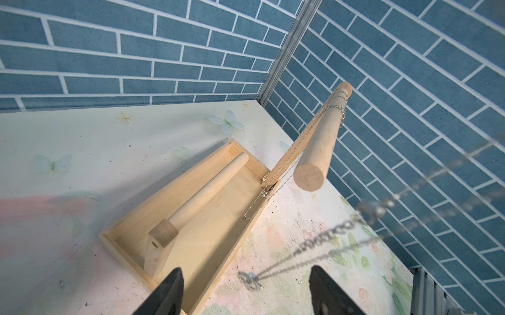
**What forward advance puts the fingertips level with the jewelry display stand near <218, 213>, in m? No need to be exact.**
0.20 m forward.

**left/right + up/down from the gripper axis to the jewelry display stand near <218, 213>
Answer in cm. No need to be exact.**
Move the gripper 5 cm to the left and 13 cm down.

